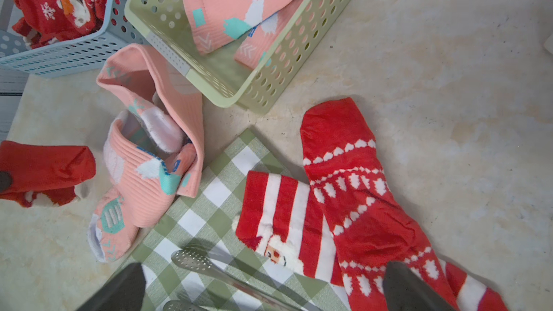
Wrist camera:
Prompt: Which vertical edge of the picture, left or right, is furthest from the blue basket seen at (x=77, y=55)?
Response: Right

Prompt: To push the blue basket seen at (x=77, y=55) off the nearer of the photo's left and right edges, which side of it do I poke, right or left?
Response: Right

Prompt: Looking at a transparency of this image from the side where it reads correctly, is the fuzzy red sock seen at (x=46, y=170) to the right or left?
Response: Left

